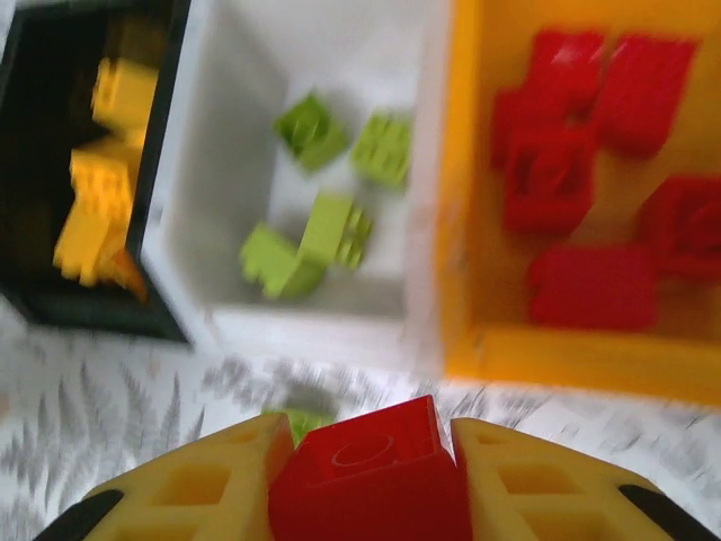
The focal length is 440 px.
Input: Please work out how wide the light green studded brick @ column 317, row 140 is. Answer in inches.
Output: 1.1 inches
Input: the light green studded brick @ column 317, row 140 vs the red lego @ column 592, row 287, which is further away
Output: The light green studded brick
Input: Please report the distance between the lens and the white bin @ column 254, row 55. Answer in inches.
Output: 9.2 inches
